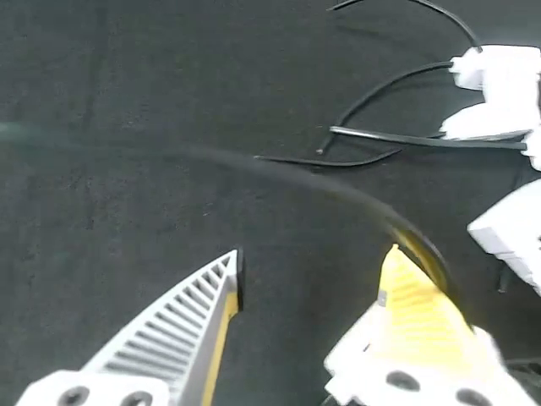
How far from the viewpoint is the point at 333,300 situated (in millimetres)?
210

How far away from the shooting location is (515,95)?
0.273 metres

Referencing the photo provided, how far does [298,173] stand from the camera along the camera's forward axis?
0.801ft

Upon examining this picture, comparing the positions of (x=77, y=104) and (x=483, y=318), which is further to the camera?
(x=77, y=104)

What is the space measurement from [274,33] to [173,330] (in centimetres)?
26.5

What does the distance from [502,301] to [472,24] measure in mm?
232

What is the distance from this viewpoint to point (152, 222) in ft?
0.729

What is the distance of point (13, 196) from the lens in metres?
0.223

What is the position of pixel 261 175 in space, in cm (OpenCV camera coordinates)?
(0.0, -1.5, 24.2)

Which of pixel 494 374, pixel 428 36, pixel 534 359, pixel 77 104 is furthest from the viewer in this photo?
pixel 428 36

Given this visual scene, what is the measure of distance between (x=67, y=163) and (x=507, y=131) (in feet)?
0.909

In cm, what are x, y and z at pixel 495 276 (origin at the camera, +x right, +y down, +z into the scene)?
(13.5, 4.5, 22.3)

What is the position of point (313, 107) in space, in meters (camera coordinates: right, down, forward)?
(0.036, -0.064, 0.269)

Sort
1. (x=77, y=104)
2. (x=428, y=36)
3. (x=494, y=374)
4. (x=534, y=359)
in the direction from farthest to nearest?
(x=428, y=36) > (x=77, y=104) > (x=534, y=359) > (x=494, y=374)

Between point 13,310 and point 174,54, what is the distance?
0.194 metres

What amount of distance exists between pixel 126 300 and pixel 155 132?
0.108 meters

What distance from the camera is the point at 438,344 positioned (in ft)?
0.275

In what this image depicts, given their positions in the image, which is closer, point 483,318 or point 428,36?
point 483,318

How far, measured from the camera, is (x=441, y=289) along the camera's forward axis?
103 millimetres

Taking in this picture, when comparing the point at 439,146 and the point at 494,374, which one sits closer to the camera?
the point at 494,374

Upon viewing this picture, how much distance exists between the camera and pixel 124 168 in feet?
0.776

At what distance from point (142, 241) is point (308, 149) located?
119 mm

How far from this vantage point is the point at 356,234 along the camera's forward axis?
22.8 centimetres
